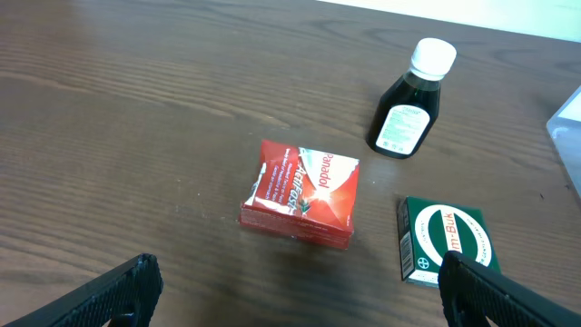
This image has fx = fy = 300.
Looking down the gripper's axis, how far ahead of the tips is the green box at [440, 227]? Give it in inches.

around 4.2 in

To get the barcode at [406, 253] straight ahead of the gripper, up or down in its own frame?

down

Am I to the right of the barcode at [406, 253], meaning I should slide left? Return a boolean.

false

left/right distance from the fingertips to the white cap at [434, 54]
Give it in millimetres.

right by 110 mm

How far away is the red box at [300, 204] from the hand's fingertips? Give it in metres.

around 0.122 m

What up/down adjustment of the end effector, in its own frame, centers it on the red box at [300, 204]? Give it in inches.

down by 2.0 in

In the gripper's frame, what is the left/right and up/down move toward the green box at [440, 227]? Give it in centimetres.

right by 11.2 cm, down by 6.8 cm

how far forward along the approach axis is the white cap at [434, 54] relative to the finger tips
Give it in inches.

around 6.7 in

